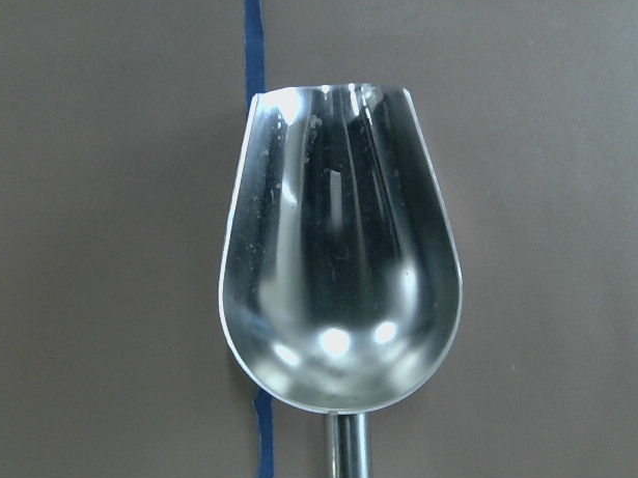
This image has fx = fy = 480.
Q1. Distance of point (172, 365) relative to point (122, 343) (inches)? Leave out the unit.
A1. 1.1

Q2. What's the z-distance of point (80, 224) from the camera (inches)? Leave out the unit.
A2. 9.6

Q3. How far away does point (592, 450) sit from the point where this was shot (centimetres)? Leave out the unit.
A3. 23.2

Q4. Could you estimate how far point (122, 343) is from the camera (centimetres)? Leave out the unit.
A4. 24.1

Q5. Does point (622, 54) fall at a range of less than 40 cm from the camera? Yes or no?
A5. yes

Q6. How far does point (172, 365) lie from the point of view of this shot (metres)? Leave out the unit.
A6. 0.240

